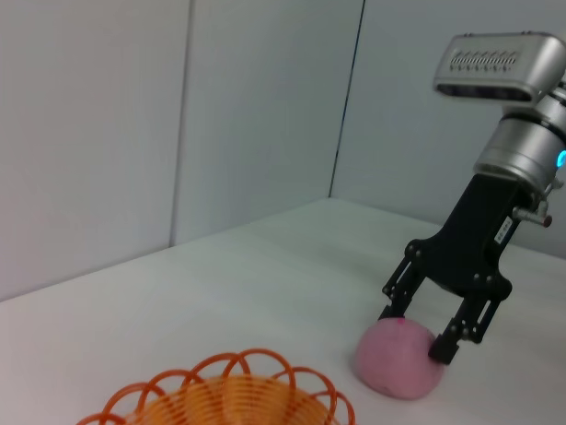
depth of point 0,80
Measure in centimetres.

I'd estimate 41.3 centimetres.

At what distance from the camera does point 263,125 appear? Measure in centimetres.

71.4 centimetres from the camera.

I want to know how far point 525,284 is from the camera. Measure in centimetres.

Approximately 67.2 centimetres.

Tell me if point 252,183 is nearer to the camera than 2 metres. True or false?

true

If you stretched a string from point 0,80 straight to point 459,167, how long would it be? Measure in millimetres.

approx 641 millimetres

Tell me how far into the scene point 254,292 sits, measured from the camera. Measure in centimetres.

I'd estimate 54.4 centimetres.

